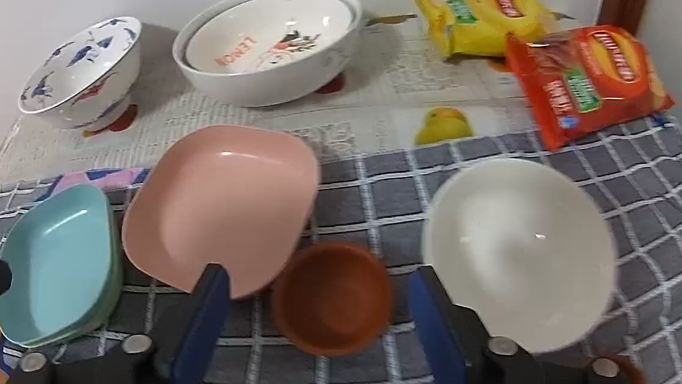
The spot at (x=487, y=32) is 3.8 cm above the table.
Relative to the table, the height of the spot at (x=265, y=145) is 2.2 cm.
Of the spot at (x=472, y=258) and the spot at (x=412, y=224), the spot at (x=412, y=224) is lower.
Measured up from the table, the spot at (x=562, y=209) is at 4.2 cm.
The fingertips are 11.0 cm off the table.
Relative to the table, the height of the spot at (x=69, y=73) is 4.6 cm.
